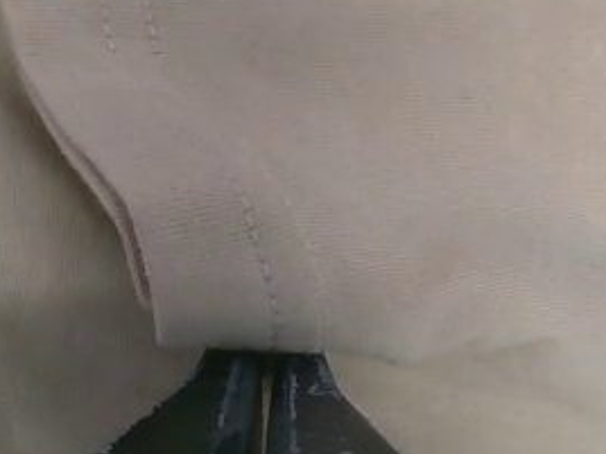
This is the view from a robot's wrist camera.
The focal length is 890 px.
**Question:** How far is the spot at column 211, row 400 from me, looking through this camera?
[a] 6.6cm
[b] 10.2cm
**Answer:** [b] 10.2cm

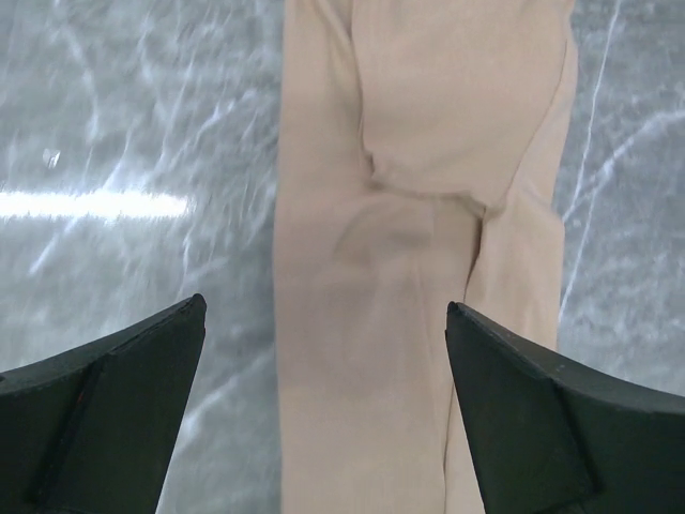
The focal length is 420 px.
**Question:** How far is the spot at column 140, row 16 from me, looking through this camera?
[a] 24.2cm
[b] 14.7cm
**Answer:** [a] 24.2cm

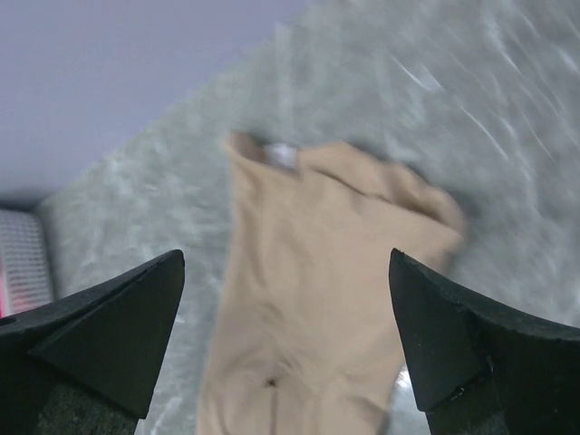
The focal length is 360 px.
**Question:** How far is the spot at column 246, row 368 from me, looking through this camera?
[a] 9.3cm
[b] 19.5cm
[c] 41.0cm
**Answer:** [c] 41.0cm

